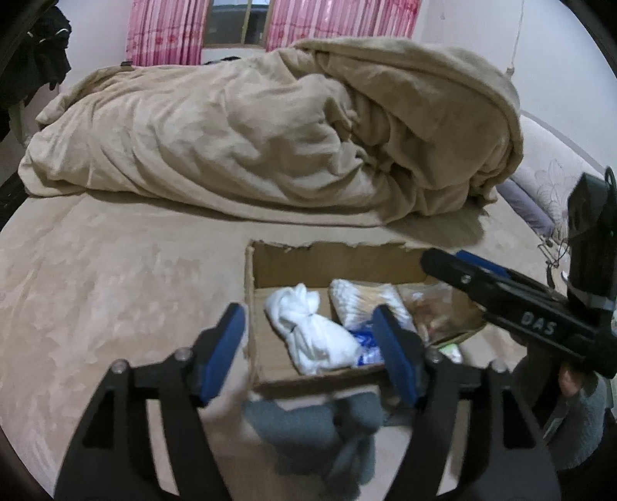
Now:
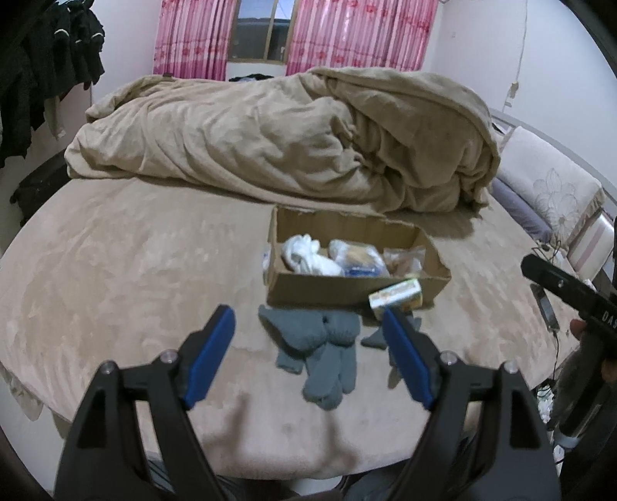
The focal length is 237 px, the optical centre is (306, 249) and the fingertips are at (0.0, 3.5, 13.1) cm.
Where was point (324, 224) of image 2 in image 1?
[323, 258]
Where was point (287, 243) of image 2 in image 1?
[273, 298]
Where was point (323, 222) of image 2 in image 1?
[321, 257]
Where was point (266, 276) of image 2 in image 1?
[246, 352]
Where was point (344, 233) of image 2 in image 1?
[350, 269]
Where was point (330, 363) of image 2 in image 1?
[345, 467]
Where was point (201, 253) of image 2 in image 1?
[155, 311]
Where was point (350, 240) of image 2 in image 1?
[360, 280]
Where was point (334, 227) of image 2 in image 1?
[338, 262]
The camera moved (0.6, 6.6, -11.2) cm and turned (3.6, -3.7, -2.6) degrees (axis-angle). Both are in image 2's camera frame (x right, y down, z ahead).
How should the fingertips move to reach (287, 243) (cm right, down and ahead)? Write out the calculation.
In image 1: (273, 298)
Lens distortion: small
Without the rotation = (273, 298) rotated by (-3.6, 3.7, 2.6) degrees = (286, 312)
Parallax in y = 312 - 243 = 69 px
Pixels from centre = 312 - 249 = 63 px
Depth = (focal length × move down - pixels from centre × move ahead) / parallax = (237 × 6.6 - 63 × (-11.2)) / 69 = (1564.2 - (-705.6)) / 69 = 2269.8 / 69 = 32.9 cm
Right of the camera = (x - centre x) × depth / focal length = (287 - 306) × 32.9 / 237 = -2.6 cm
Down from the camera = (y - centre y) × depth / focal length = (243 - 249) × 32.9 / 237 = -0.8 cm
Offset = (right, down, depth) - fingertips = (-2.6, -0.8, 32.9) - (0.0, 3.5, 13.1) = (-2.6, -4.3, 19.8) cm
Between the fingers? no
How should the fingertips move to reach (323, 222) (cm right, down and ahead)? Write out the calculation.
In image 1: (321, 257)
Lens distortion: small
Without the rotation = (321, 257) rotated by (-3.6, 3.7, 2.6) degrees = (336, 273)
Parallax in y = 273 - 222 = 51 px
Pixels from centre = 273 - 249 = 24 px
Depth = (focal length × move down - pixels from centre × move ahead) / parallax = (237 × 6.6 - 24 × (-11.2)) / 51 = (1564.2 - (-268.8)) / 51 = 1833 / 51 = 35.9 cm
Right of the camera = (x - centre x) × depth / focal length = (323 - 306) × 35.9 / 237 = 2.6 cm
Down from the camera = (y - centre y) × depth / focal length = (222 - 249) × 35.9 / 237 = -4.1 cm
Offset = (right, down, depth) - fingertips = (2.6, -4.1, 35.9) - (0.0, 3.5, 13.1) = (2.6, -7.6, 22.8) cm
Between the fingers? no
